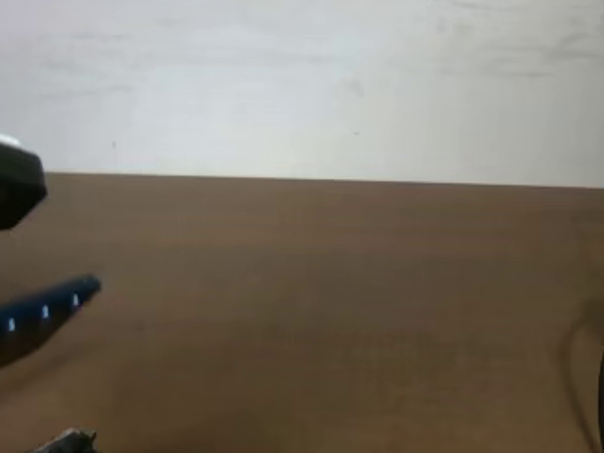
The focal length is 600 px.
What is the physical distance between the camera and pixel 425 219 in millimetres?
548

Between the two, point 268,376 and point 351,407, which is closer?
point 351,407

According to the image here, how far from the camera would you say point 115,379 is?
384 mm

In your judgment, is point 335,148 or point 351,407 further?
point 335,148

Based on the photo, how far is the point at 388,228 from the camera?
53.8 centimetres

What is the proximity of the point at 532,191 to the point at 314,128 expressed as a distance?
0.232 m

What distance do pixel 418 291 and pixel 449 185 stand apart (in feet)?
0.666

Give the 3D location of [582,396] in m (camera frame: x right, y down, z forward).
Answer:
(0.164, 0.099, 0.327)

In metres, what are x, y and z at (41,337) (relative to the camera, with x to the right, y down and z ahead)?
(-0.110, 0.048, 0.274)

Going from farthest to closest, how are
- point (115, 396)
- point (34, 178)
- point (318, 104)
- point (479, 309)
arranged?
point (318, 104) → point (479, 309) → point (115, 396) → point (34, 178)

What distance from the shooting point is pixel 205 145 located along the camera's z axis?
65.9 cm

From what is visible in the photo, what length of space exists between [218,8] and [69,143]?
9.16 inches

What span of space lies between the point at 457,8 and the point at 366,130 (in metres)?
0.145

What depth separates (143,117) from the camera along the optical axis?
66.1 centimetres

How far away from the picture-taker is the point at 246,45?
1.969 ft

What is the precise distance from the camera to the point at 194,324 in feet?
1.408

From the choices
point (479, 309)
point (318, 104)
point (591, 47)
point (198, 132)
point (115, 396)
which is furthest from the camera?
point (198, 132)

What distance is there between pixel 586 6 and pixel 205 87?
372 millimetres

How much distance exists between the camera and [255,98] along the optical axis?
2.042 feet

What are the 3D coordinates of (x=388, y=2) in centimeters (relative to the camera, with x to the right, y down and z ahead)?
(8.1, -20.5, 55.1)

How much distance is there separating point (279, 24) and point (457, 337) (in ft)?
1.151

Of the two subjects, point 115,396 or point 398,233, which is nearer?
point 115,396

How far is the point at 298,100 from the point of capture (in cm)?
61.3
